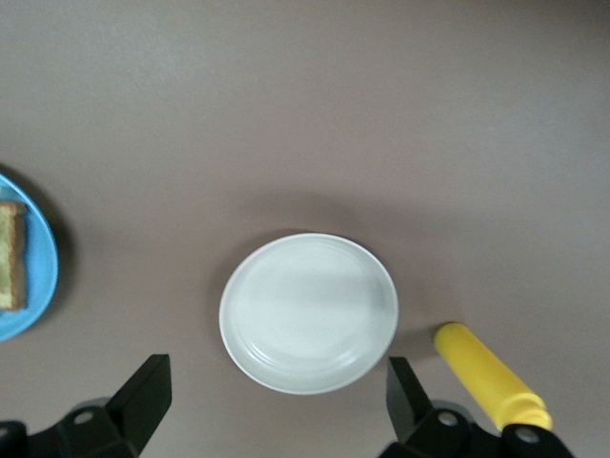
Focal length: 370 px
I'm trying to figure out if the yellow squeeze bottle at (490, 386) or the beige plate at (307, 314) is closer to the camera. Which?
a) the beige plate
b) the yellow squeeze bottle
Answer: b
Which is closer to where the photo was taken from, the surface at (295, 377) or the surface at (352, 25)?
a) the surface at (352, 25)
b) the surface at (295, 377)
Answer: a
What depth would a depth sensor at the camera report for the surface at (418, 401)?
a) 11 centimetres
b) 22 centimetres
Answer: a
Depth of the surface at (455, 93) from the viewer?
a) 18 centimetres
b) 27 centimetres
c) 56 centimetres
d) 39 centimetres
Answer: d
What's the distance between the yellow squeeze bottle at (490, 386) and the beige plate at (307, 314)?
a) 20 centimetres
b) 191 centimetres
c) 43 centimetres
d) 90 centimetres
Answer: a
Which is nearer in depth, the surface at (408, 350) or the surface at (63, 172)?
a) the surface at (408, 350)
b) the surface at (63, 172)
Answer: b
